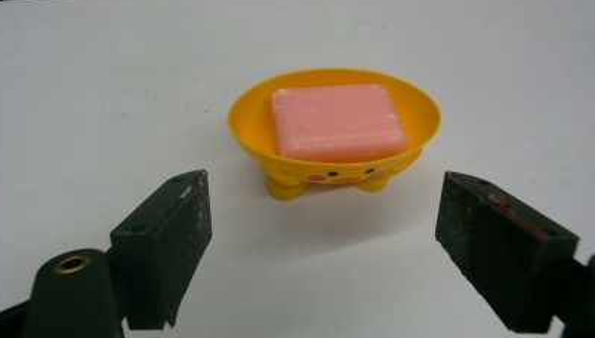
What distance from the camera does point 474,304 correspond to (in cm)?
19.2

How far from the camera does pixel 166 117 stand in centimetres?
24.8

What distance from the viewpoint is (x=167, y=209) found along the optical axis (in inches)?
2.96

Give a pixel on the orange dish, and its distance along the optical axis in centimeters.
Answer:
(327, 168), 17.0 centimeters

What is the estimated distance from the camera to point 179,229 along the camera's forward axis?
79 mm

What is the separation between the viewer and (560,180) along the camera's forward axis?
0.818ft

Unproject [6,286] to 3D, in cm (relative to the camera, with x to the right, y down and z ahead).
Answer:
(-16.2, 6.6, 17.5)

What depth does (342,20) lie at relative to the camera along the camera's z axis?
1.107 ft

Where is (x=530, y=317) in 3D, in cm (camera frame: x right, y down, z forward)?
(5.1, 3.3, 7.0)

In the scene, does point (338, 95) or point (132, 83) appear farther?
point (132, 83)

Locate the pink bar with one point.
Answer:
[338, 122]

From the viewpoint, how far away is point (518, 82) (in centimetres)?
30.9

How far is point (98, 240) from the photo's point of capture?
0.193 meters

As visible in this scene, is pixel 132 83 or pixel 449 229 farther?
pixel 132 83

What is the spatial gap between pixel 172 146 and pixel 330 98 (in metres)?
0.121

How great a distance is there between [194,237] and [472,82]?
0.305 meters

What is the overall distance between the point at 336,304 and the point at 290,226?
0.180 feet

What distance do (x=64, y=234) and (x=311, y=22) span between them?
281 mm

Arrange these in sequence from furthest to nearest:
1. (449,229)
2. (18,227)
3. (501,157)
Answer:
(501,157) → (18,227) → (449,229)
